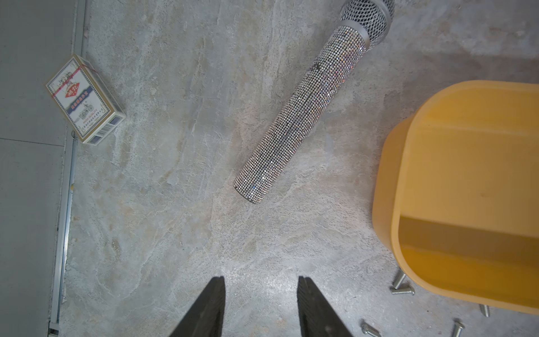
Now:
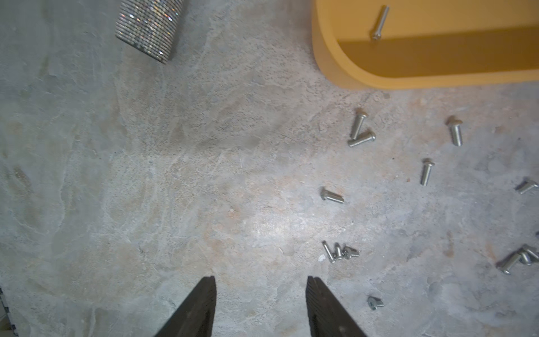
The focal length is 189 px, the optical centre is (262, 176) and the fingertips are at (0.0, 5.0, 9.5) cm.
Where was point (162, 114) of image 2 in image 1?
[243, 229]
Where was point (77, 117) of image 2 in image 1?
[176, 215]
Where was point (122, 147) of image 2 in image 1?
[203, 245]
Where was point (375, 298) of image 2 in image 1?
out of view
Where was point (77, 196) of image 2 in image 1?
[154, 273]
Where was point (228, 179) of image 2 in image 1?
[282, 291]
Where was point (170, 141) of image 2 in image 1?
[243, 250]
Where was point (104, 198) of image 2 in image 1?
[175, 280]
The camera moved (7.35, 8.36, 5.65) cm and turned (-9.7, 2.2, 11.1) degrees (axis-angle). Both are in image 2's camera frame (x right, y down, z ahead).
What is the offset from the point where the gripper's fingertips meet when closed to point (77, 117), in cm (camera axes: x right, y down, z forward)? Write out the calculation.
Same point in image 1: (176, 215)
Lens distortion: small
With the camera's turn undone = (176, 215) rotated by (9.7, -2.2, -11.1) degrees = (176, 199)
Disparity in x = 176 - 77 = 99 px
Pixels from centre = 176 - 262 = -86 px
Depth = (focal length × move right - pixels from centre × move ahead) / disparity = (189 × 7.35 - (-86) × 5.65) / 99 = (1389.15 - (-485.9)) / 99 = 1875.05 / 99 = 18.9 cm
Right of the camera ≈ -18.5 cm
Down from the camera ≈ -5.6 cm
From the fingertips = (right, down, depth) - fingertips = (-18.5, -5.6, 18.9) - (0.0, 5.0, 9.5) = (-18.5, -10.6, 9.4) cm
If I closed now, would that point be between the fingertips? no
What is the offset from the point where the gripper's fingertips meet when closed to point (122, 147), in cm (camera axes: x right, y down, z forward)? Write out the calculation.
Same point in image 1: (203, 245)
Lens distortion: small
With the camera's turn undone = (203, 245) rotated by (9.7, -2.2, -11.1) degrees = (209, 221)
Disparity in x = 209 - 122 = 87 px
Pixels from centre = 209 - 262 = -53 px
Depth = (focal length × move right - pixels from centre × move ahead) / disparity = (189 × 7.35 - (-53) × 5.65) / 87 = (1389.15 - (-299.45)) / 87 = 1688.6 / 87 = 19.4 cm
Right of the camera ≈ -14.4 cm
Down from the camera ≈ -2.8 cm
From the fingertips = (right, down, depth) - fingertips = (-14.4, -2.8, 19.4) - (0.0, 5.0, 9.5) = (-14.4, -7.8, 9.9) cm
If I closed now, would that point be between the fingertips? no
